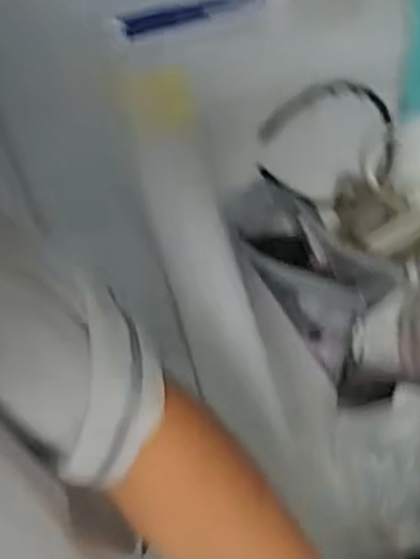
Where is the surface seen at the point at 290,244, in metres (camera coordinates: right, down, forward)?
(0.090, -0.038, 0.819)

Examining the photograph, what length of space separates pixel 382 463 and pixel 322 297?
164mm

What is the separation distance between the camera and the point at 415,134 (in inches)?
30.26

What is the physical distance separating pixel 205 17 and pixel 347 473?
484 mm

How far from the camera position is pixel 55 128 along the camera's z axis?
78.5 cm

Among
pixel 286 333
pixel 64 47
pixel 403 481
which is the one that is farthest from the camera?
pixel 286 333

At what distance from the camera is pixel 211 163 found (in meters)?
0.791

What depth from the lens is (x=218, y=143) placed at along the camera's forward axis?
2.560ft

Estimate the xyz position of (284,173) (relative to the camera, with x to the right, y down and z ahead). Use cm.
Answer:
(8.2, -11.6, 80.6)

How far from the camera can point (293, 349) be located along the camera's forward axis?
2.701ft

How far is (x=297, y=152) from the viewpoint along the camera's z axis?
79.8cm

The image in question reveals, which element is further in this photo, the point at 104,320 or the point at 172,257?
the point at 172,257

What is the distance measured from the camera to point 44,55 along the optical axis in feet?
2.446

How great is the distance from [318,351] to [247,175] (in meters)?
0.211

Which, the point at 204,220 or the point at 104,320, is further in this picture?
the point at 204,220

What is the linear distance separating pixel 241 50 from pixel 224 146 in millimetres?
98

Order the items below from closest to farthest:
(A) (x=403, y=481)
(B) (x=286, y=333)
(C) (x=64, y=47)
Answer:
1. (A) (x=403, y=481)
2. (C) (x=64, y=47)
3. (B) (x=286, y=333)

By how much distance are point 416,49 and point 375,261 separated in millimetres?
225

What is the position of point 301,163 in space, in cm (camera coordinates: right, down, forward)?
(10.0, -12.7, 80.3)

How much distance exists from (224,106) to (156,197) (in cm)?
12.6

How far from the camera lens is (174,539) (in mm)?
372

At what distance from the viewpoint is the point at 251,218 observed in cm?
81.4

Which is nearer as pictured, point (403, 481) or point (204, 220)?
point (403, 481)
